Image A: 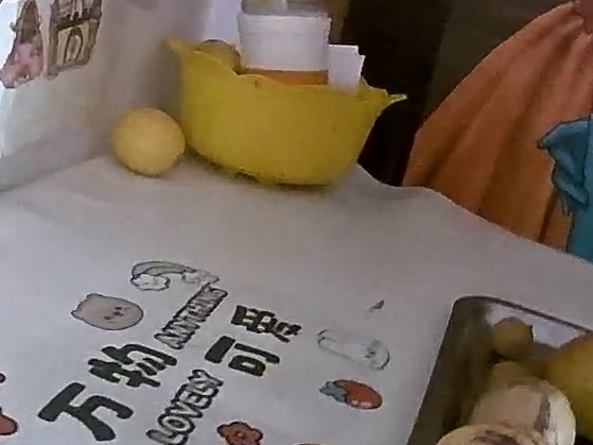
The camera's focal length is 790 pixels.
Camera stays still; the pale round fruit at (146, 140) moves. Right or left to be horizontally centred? right
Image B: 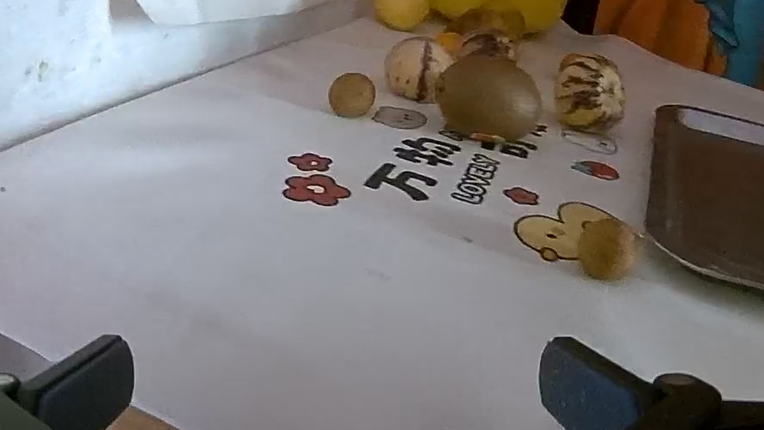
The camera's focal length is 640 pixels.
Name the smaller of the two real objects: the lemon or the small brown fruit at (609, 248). the small brown fruit
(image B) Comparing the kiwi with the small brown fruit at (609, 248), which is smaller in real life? the small brown fruit
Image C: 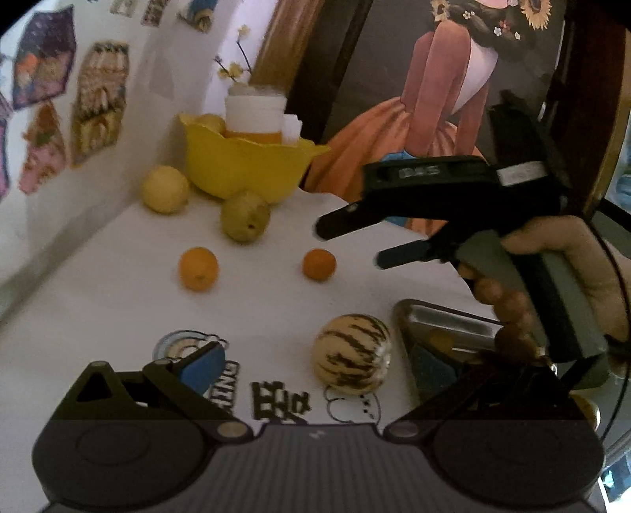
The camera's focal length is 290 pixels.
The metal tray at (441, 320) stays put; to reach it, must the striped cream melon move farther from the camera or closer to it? farther
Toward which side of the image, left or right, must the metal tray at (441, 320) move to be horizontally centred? left
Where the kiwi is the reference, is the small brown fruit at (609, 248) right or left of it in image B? right
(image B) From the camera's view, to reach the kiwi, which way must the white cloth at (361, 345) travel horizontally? right
